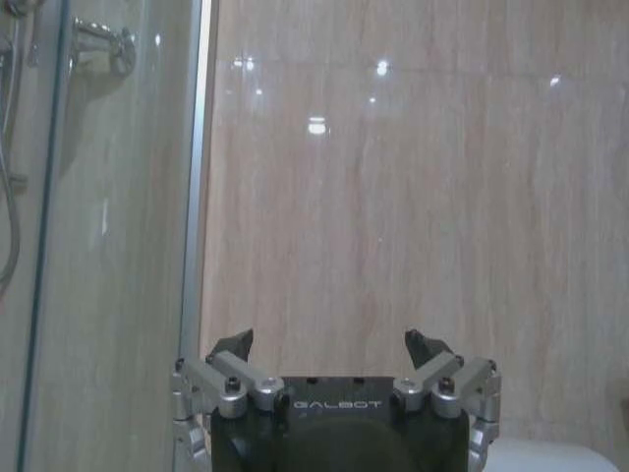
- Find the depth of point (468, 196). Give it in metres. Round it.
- around 0.70 metres
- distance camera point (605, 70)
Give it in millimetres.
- around 720 millimetres
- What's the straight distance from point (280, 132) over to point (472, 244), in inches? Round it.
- around 19 inches
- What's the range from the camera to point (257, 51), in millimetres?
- around 766 millimetres
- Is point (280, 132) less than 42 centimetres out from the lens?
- no
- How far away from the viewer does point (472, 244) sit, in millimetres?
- around 687 millimetres
